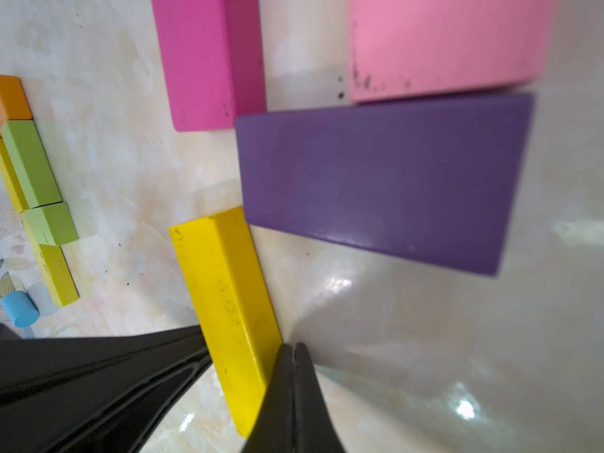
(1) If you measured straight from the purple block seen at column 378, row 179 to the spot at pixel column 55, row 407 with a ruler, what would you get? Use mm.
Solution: 111 mm
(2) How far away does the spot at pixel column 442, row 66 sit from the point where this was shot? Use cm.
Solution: 4.1 cm
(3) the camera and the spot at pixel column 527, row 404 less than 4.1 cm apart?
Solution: nope
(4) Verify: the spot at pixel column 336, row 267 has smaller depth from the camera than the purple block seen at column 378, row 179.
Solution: nope
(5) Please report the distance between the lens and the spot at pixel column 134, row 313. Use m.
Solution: 0.181 m
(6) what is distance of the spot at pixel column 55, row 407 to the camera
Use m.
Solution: 0.076 m
